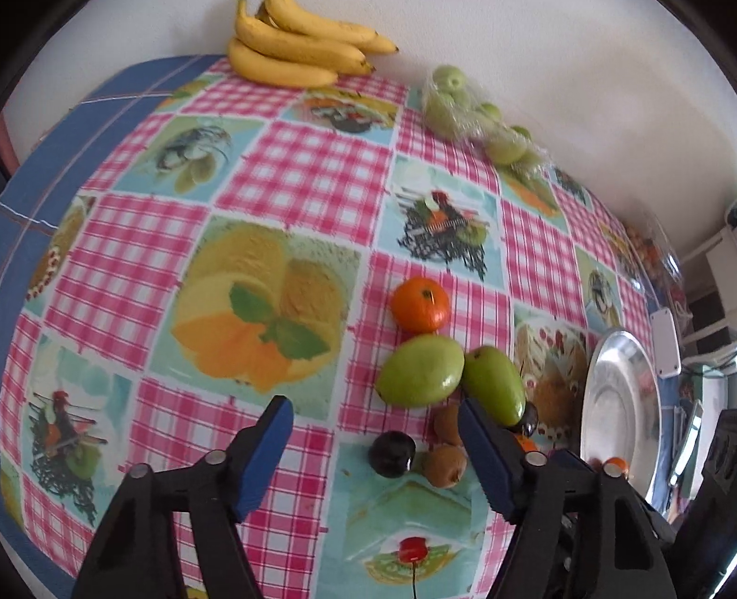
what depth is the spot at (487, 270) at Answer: 9.1 inches
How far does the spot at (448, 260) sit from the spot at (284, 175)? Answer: 5.9 inches
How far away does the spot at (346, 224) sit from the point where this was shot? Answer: 8.2 inches
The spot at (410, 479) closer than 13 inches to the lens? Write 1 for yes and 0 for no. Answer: 1
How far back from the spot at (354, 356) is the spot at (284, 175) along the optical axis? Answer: 1.6 inches
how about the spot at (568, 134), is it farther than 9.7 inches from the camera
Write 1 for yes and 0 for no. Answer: 1
